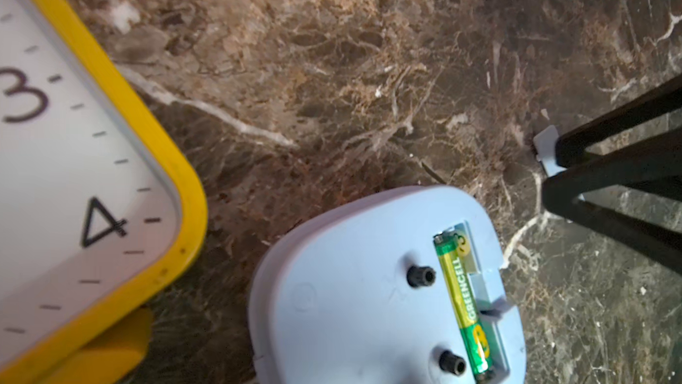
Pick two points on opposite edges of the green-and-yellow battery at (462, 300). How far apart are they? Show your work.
Actual size ≈ 5.3 cm
Edge pixels: (443, 233), (486, 379)
Size in pixels = √((486 − 443)² + (379 − 233)²) = 152 px
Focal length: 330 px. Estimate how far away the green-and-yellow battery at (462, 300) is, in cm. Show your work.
Distance = focal length × actual size ÷ size in pixels = 330 × 5.3 ÷ 152 = 11.5 cm
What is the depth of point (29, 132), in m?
0.071
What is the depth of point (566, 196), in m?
0.151
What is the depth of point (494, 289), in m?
0.126
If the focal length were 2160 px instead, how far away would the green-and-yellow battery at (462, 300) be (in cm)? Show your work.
Distance = focal length × actual size ÷ size in pixels = 2160 × 5.3 ÷ 152 = 75.3 cm
